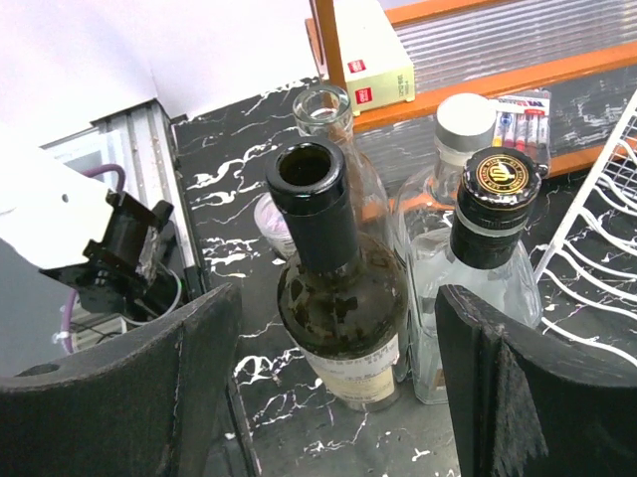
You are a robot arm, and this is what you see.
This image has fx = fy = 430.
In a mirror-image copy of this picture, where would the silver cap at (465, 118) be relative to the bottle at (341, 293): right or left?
left

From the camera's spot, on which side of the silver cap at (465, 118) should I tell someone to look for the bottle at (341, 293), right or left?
left

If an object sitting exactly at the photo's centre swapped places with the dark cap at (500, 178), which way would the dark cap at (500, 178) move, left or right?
left

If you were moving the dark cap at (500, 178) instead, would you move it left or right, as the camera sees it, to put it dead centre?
left

